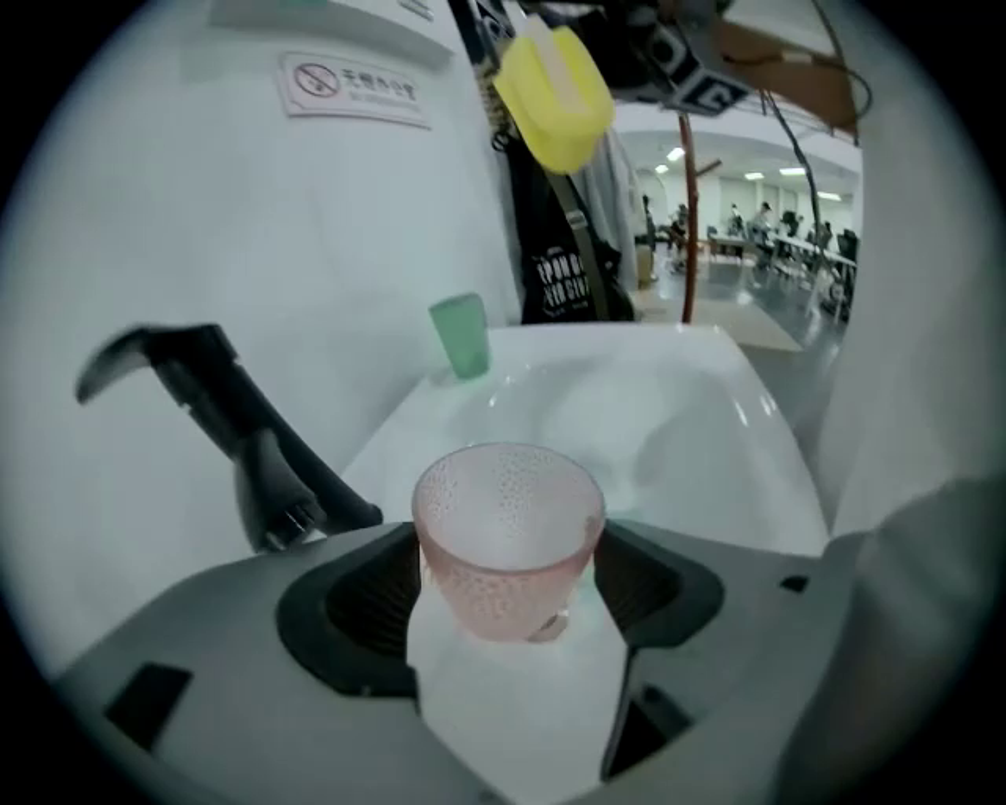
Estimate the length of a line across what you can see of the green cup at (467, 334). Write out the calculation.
True size ≈ 5.4 cm
Edge pixels: (444, 344), (486, 327)
Size in the image = sqrt((486 - 444)^2 + (344 - 327)^2) = 45 px
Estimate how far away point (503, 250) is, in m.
0.466
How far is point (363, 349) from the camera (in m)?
0.248
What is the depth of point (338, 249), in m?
0.199
